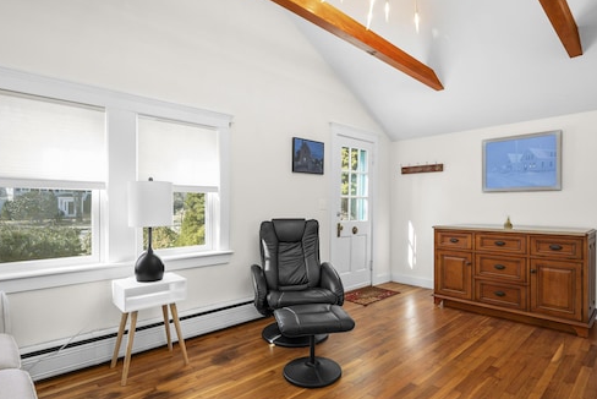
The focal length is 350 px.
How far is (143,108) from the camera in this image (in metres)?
2.88

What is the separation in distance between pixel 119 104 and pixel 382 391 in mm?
2796

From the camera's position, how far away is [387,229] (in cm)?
516

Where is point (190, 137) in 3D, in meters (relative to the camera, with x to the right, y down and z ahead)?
(-0.97, -0.56, 3.21)

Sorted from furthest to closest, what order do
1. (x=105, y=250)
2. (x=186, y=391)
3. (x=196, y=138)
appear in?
(x=196, y=138)
(x=105, y=250)
(x=186, y=391)

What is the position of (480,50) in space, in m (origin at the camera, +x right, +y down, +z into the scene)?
(1.78, -1.45, 3.36)

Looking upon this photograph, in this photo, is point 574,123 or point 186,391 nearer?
point 186,391

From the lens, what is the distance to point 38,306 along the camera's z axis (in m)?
2.45

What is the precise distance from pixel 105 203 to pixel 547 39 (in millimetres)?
3928

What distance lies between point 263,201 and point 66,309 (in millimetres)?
1892

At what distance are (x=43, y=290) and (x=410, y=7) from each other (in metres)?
3.74

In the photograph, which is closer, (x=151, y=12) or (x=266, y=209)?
(x=151, y=12)

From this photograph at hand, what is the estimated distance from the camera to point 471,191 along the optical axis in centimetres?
433

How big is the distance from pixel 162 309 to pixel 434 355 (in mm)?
2227

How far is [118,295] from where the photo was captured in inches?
99.6

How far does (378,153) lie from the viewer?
5.01m

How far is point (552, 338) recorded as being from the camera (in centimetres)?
297

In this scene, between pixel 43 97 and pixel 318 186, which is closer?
pixel 43 97

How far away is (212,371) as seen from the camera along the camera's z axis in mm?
2508

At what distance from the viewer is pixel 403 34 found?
11.4 ft

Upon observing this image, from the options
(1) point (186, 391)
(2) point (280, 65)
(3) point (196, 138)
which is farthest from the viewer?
(2) point (280, 65)

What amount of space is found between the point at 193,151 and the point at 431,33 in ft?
8.34

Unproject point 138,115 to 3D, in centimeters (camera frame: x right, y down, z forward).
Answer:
(-128, -67, 288)
